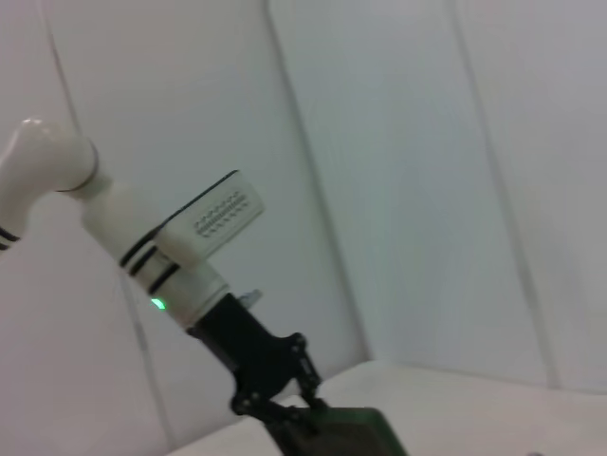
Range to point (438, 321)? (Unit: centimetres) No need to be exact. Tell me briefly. Its depth is about 91 cm.
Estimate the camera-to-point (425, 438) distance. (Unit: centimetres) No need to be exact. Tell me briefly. I'd say 70 cm.
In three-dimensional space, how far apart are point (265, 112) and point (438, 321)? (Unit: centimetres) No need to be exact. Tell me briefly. That's roughly 48 cm.
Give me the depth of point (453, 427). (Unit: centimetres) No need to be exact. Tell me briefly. Point (453, 427) sits about 71 cm away.
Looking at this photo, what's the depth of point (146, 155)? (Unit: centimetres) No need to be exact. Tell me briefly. Looks like 93 cm.
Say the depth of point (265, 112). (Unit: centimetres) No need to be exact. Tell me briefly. Depth: 104 cm.
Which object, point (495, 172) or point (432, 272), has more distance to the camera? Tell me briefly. Point (432, 272), by depth.
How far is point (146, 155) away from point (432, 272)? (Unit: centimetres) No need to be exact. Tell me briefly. That's roughly 49 cm.
